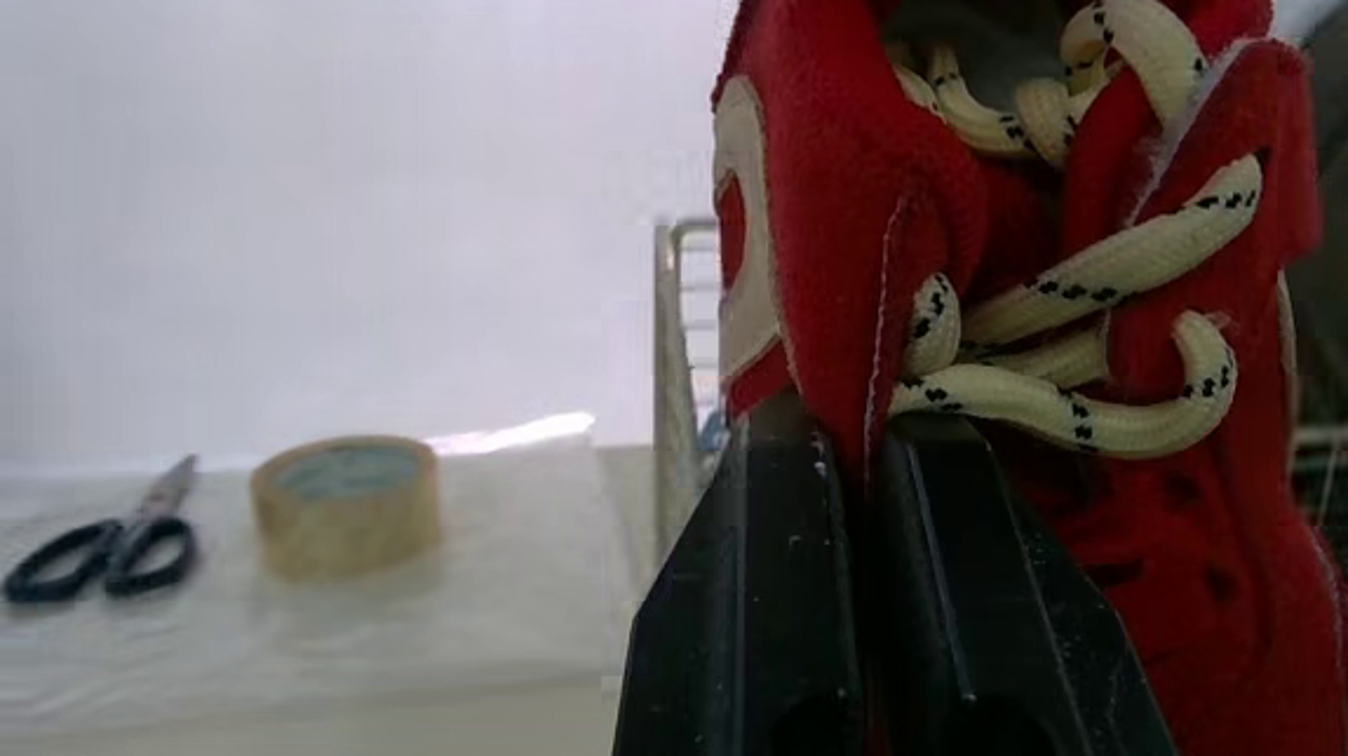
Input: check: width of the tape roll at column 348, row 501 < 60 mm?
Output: No
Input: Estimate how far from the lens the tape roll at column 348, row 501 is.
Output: 511 mm
